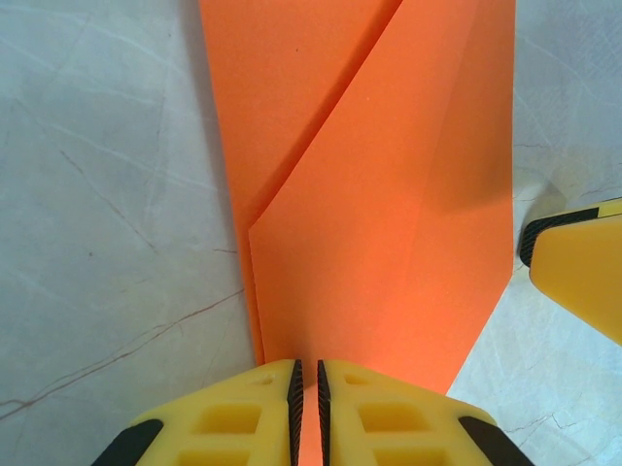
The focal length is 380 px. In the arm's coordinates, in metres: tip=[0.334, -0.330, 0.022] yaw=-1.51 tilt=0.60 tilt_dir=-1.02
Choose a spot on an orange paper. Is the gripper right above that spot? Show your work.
Orange paper: at (365, 109)
Spot straight below the gripper: (303, 373)
Gap right in the image ≈ 0.016 m
Gap up in the image ≈ 0.064 m
Image right, in the arm's axes = (cos(yaw), sin(yaw)) = (cos(-1.51), sin(-1.51)) = (0.061, -0.998)
Image up, in the arm's axes = (-sin(yaw), cos(yaw)) = (0.998, 0.061)
Move = gap right × image right + gap up × image up = 0.016 × (0.061, -0.998) + 0.064 × (0.998, 0.061) = (0.065, -0.012) m
Goal = tip + move = (0.334, -0.330) + (0.065, -0.012) = (0.399, -0.342) m
Distance to move = √(0.065² + (-0.012)²) = 0.066 m
Lined up (within 0.02 m)? 0.066 ≥ 0.02, so no
